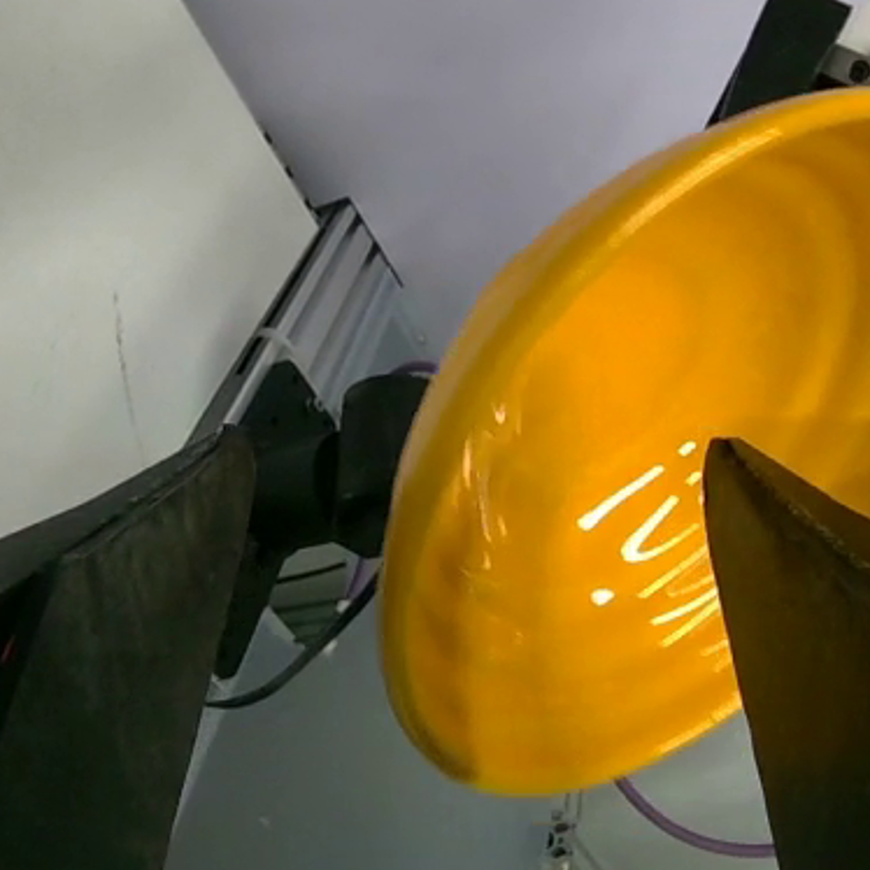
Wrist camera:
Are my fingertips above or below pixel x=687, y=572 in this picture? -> In the picture, the fingertips are above pixel x=687, y=572.
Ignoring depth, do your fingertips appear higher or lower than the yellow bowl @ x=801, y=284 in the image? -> The fingertips are lower in the image.
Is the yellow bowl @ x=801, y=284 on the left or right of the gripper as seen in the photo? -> Confirmed: right.
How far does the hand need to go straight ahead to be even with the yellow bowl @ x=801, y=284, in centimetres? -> About 3.5 cm, forward only.
